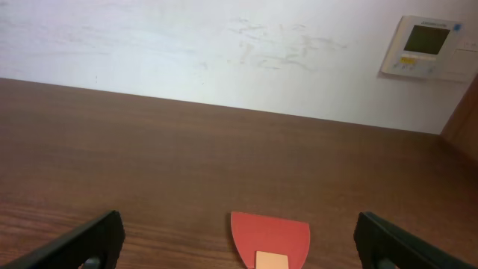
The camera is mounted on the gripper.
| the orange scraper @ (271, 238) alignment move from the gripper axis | 4 cm to the right / 15 cm down. |
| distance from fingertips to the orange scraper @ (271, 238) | 21 cm. |
